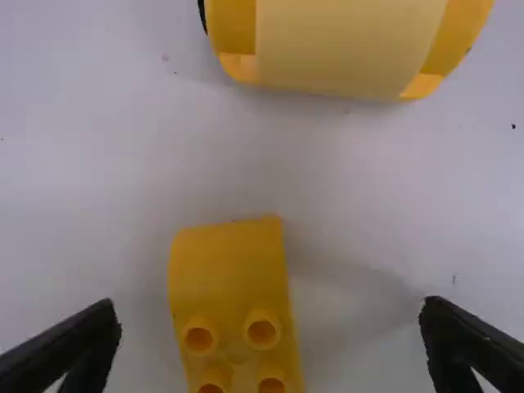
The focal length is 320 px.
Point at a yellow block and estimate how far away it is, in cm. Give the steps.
Pixel: (228, 274)
Edges: (174, 319), (289, 304)
Size in pixels = sqrt((289 - 174)**2 + (319 - 304)**2) = 116 px
Actual size ~ 3.0 cm
Distance = focal length * actual size / size in pixels = 320 * 3.0 / 116 = 8.3 cm
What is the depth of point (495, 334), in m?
0.069
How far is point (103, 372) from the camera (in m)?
0.086
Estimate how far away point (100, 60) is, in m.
0.094
